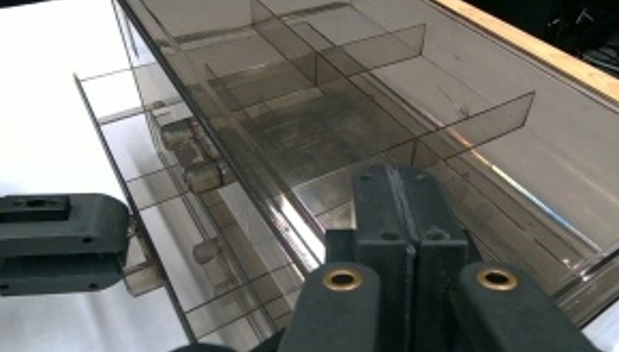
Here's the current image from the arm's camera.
30cm — is the point at (140,5) closer than that to the camera? Yes.
What is the direct line distance between the point at (294,247) and the point at (200,271) in centimetres? No need to be exact. Around 14cm.
I'm trying to tell which is farther from the camera, the point at (200,271) or the point at (553,333). The point at (200,271) lies farther out.
distance from the point at (395,320) to the point at (268,196) in centimetres? No need to be exact. Roughly 5cm.
What's the z-distance of the point at (294,247) from the camera in centimetres? No need to be exact. Roughly 10cm.
